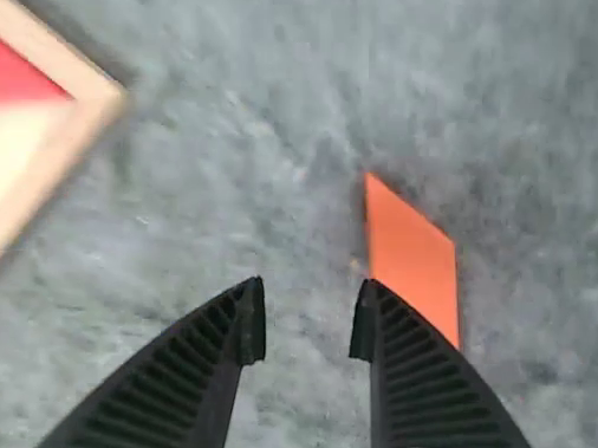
Depth to the orange parallelogram at <410, 259>, please. Reply in plain English. -> From the lens, the orange parallelogram at <410, 259> is about 163mm away.
What's the depth of the surface at <128, 168> in this frame? Reply in plain English. -> The estimated depth of the surface at <128, 168> from the camera is 162mm.
What is the Euclidean distance between the orange parallelogram at <410, 259> and the surface at <322, 343>? Reply in plain English. -> The surface at <322, 343> lies at a distance from the orange parallelogram at <410, 259> of about 41mm.
How far is the surface at <322, 343> from me, looking through this camera? Reply in plain English. -> The surface at <322, 343> lies at roughly 175mm from the camera.
Quick sanity check: the surface at <481, 207> more than 300mm out from the camera? Yes or no? -> no
How far off is the surface at <293, 255> from whoever took this picture? Reply in plain English. -> The distance between the lens and the surface at <293, 255> is 169mm.
Need depth of the surface at <430, 173> from the camera. Reply in plain English. -> Relative to the camera, the surface at <430, 173> sits at a depth of 165mm.
Please report the distance between the lens and the surface at <26, 294>. Reply in plain English. -> The distance between the lens and the surface at <26, 294> is 168mm.
